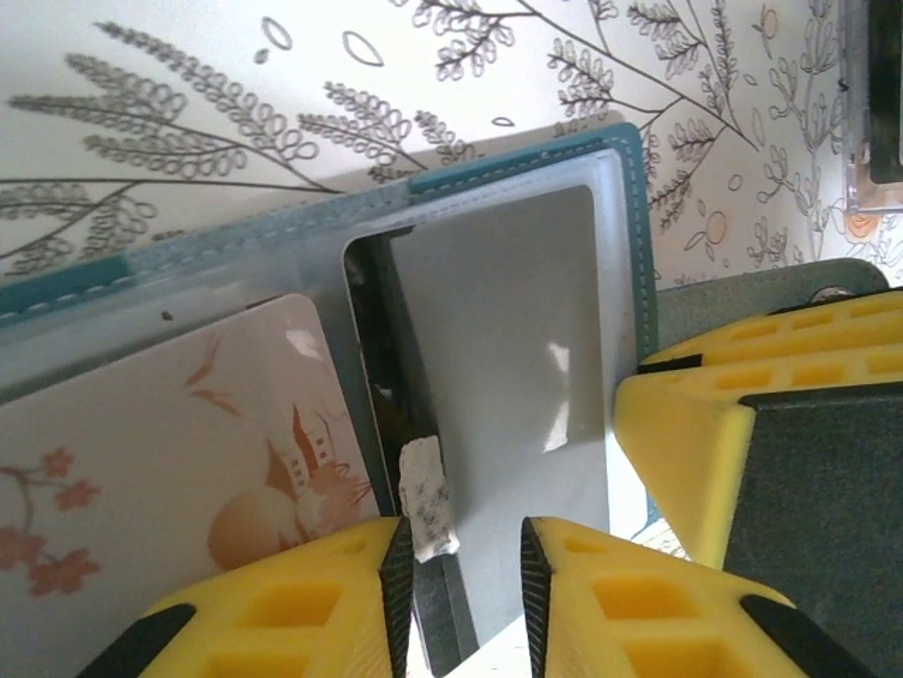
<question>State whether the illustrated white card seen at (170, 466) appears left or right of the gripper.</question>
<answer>Left, no doubt.</answer>
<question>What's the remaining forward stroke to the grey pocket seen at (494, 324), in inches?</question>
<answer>Approx. 0.8 inches.</answer>
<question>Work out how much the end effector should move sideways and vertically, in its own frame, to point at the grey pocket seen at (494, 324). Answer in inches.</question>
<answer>Move 0.2 inches to the right and 1.2 inches up.</answer>
